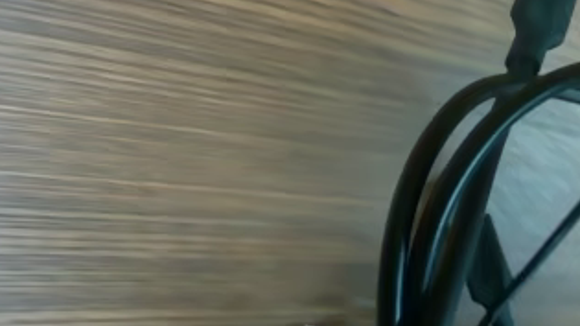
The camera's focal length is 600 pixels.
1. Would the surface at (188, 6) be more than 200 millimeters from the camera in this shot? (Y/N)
N
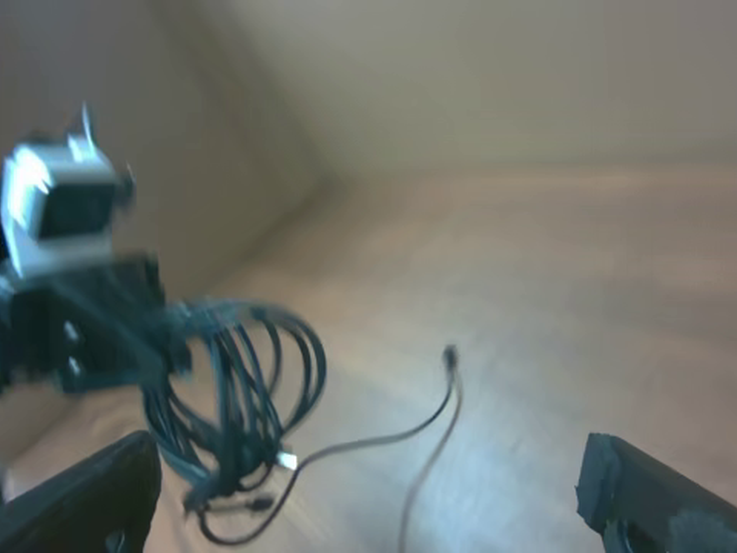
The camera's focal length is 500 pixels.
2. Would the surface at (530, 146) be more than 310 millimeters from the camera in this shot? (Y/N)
Y
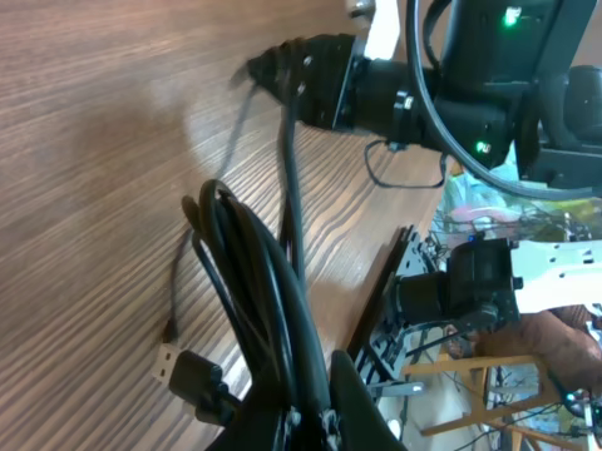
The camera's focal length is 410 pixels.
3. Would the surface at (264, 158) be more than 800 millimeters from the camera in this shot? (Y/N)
N
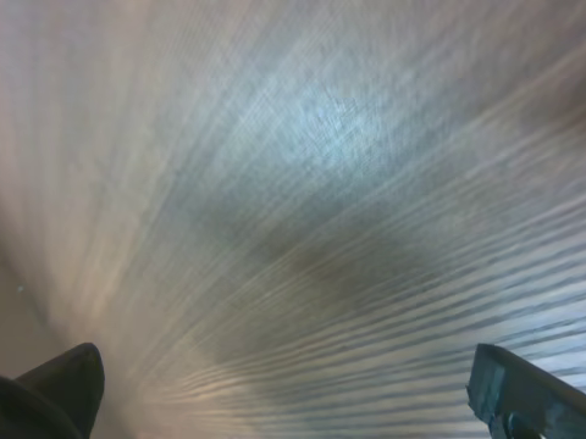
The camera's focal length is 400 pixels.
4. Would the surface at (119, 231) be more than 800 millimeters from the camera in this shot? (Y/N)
N
